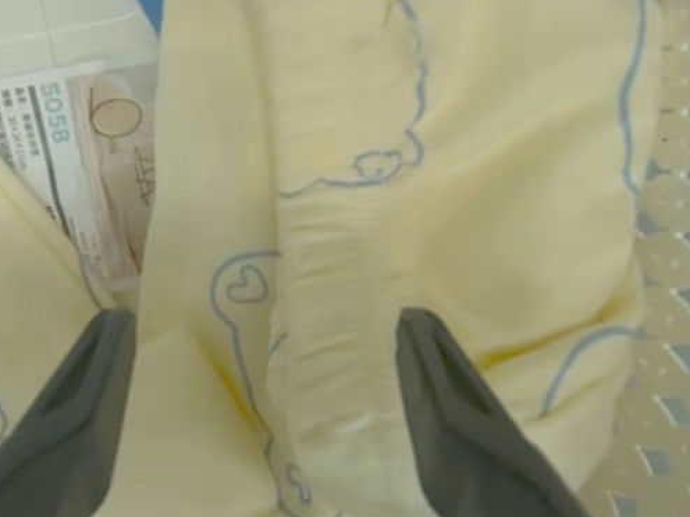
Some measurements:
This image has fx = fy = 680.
Relative to the camera, the clothes located at (434, 160) sits at a depth of 0.136 m.
The camera is separated from the label located at (79, 160) by 0.189 m.
In camera coordinates, the spot at pixel (470, 164) has a depth of 0.137 m.
The distance between the lens and the spot at pixel (484, 445) is 0.081 m.
